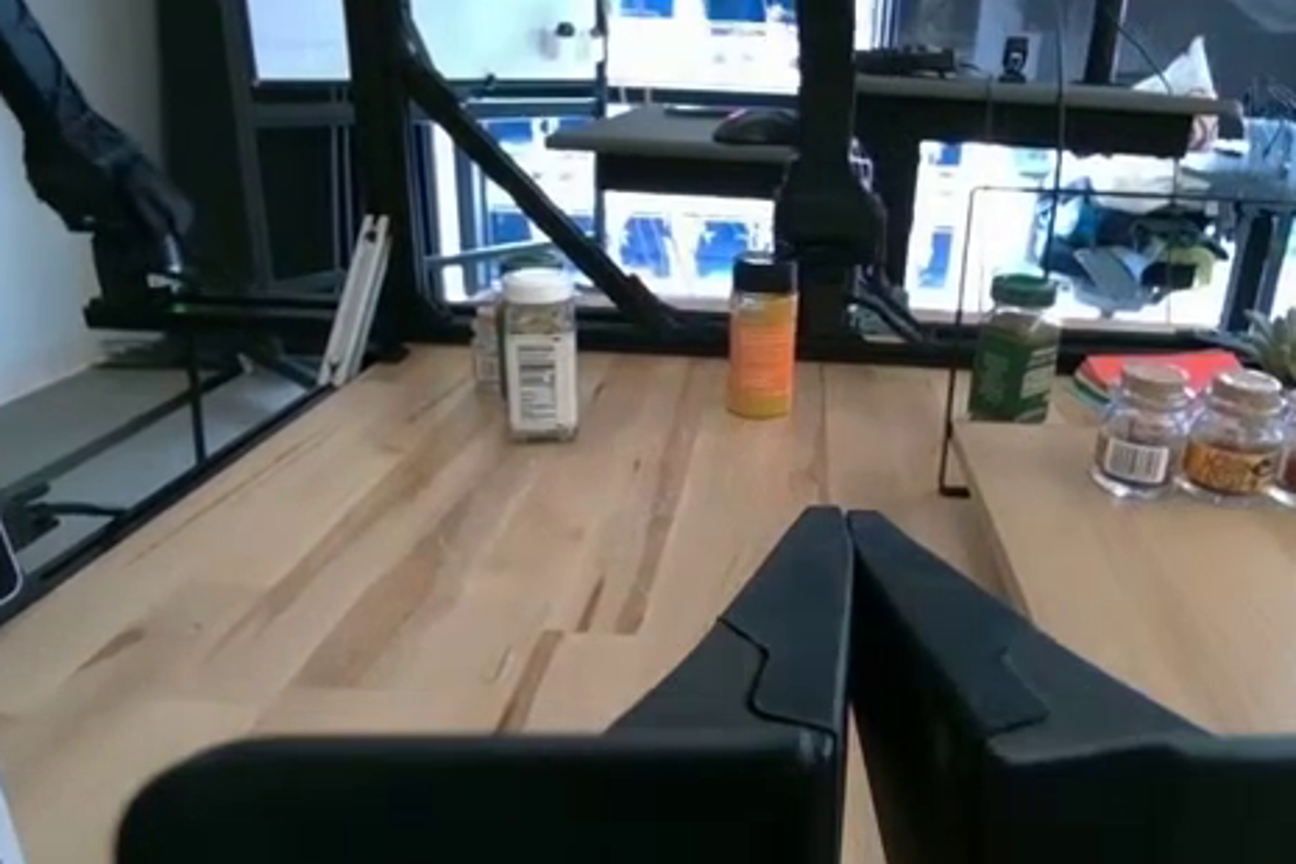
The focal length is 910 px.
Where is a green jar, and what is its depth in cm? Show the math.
Pixel: (1018, 333)
Opposite edges: (980, 342), (1057, 355)
Size in the image = √((1057 - 980)² + (355 - 342)²) = 78 px
Actual size ≈ 5.2 cm
Depth = focal length · actual size / size in the image = 910 · 5.2 / 78 = 60.7 cm
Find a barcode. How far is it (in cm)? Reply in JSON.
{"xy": [1138, 461], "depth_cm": 43.4}
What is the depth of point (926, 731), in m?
0.070
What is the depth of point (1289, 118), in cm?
222.6
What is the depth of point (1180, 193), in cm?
261.5
